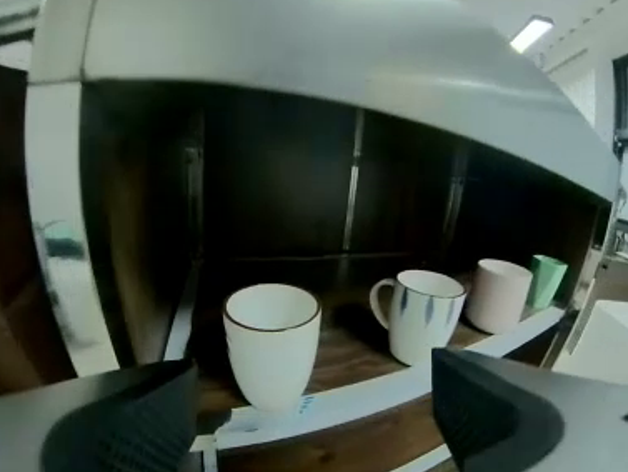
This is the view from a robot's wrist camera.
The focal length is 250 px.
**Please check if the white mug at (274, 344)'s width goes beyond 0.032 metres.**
Yes

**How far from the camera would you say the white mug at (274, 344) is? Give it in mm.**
174 millimetres

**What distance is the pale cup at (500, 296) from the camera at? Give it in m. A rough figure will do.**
0.30 metres

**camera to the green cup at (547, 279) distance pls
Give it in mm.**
375 millimetres

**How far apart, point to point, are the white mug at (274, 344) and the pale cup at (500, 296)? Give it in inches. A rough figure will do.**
13 inches

